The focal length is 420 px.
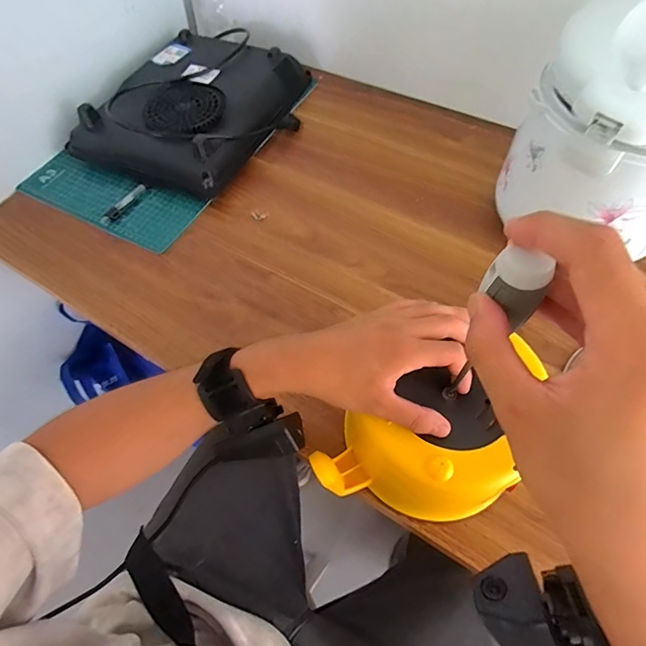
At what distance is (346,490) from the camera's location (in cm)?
39.1

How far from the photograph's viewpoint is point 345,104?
0.718 meters

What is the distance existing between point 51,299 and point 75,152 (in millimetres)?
314

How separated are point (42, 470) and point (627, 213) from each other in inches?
22.28

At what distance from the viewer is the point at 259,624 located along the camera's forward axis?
44.8 cm

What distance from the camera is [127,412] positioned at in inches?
12.63

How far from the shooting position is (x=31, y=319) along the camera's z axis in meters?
0.829

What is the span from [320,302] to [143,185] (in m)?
0.345

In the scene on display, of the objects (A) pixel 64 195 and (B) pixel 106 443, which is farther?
(A) pixel 64 195

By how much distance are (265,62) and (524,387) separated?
74.4cm

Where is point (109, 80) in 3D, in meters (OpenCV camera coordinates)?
(-0.429, -0.489, 0.839)

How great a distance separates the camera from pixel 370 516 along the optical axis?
42.34 inches

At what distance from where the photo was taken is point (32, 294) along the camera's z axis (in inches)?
31.03

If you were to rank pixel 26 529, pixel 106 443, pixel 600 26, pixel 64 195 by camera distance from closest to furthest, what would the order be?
pixel 26 529
pixel 106 443
pixel 600 26
pixel 64 195

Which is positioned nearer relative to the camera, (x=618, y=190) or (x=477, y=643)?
(x=618, y=190)

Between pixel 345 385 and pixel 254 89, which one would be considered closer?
pixel 345 385

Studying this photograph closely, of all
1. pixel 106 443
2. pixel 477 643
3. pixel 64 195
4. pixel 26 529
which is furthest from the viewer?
pixel 64 195

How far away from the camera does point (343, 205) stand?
1.984ft

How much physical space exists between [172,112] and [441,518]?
2.154ft

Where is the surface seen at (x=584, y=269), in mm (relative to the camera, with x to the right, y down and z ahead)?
(91, -19, 145)

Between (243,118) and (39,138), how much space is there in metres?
0.437

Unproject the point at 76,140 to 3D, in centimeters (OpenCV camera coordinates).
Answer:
(-39.0, -28.8, 65.9)

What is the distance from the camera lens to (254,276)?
562 millimetres
